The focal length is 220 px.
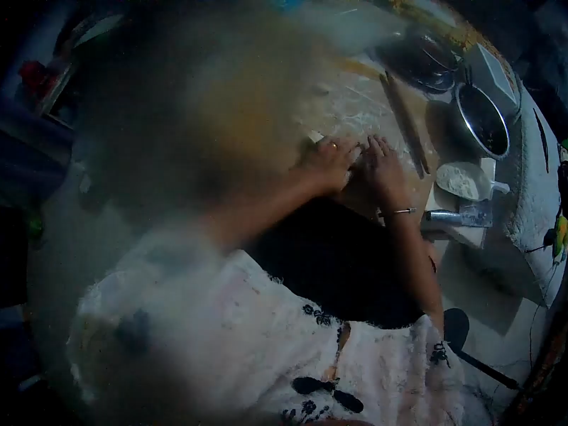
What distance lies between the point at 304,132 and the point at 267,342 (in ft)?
1.240

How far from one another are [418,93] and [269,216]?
54.7cm

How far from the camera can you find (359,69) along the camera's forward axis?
1.482 ft

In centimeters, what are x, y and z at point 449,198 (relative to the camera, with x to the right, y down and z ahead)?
(40.7, -4.0, 43.0)

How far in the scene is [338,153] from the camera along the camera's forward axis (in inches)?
15.04

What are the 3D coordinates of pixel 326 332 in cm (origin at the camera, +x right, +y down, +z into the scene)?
(3.6, 10.7, 17.3)

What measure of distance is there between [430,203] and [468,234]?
6.66 inches

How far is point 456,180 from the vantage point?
0.414m

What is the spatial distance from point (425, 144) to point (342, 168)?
255mm

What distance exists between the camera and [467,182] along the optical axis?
1.352ft

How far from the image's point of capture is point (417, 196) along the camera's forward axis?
42.0cm

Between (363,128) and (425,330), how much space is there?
16.07 inches

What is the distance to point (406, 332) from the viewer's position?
19.5cm

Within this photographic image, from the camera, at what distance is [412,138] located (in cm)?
42.8

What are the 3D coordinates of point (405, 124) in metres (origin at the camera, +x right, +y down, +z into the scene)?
(0.285, -0.215, 0.433)

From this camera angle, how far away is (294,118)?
42.4 centimetres

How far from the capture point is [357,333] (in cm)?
17.6
